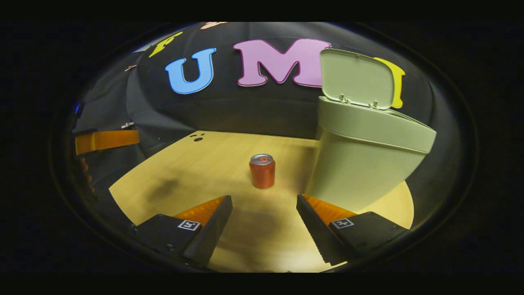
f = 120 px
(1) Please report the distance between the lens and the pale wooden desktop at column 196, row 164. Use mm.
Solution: Roughly 445 millimeters.
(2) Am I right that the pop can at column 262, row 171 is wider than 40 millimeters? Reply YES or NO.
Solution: YES.
